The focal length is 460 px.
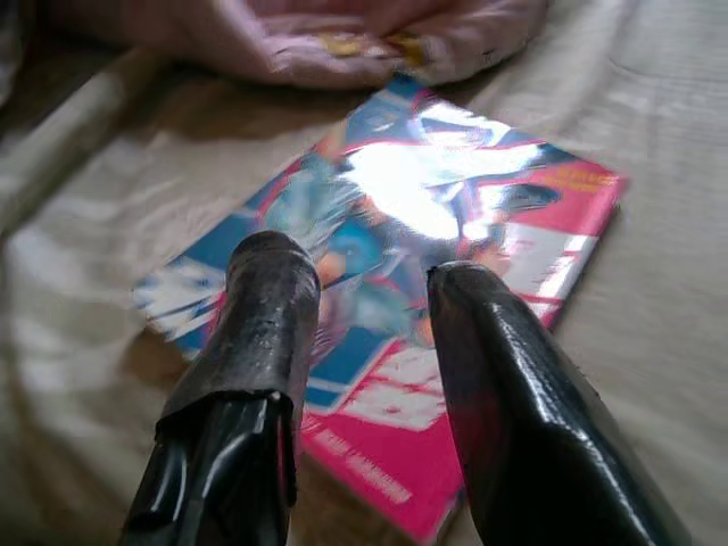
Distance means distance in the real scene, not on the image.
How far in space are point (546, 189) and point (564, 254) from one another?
0.044 m

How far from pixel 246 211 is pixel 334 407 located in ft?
0.356

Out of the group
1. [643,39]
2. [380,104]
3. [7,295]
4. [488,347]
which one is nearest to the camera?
[488,347]

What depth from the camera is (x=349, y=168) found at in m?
0.247

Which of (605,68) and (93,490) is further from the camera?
(605,68)

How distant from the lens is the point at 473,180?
9.67 inches

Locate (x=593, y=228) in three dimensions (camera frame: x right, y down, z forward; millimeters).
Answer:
(118, -20, 226)

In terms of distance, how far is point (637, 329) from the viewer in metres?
0.206

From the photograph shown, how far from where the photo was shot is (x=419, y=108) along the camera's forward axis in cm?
27.8

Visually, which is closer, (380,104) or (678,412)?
(678,412)

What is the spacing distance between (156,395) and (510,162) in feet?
0.702

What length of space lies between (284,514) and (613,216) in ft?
0.792

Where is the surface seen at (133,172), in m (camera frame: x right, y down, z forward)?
(-0.128, -0.054, 0.257)

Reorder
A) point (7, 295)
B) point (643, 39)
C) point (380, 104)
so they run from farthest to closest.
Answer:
point (643, 39), point (380, 104), point (7, 295)

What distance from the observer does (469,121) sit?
10.84 inches

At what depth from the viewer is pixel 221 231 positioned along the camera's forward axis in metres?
0.218

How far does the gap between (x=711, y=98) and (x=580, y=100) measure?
9.6cm

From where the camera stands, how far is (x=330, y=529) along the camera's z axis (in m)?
0.161

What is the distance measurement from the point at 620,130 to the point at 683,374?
168 millimetres

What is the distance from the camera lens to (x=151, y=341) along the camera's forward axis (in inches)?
7.73

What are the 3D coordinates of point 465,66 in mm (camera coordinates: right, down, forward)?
(70, -133, 298)

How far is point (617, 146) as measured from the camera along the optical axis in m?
0.281

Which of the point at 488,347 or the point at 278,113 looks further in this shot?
the point at 278,113
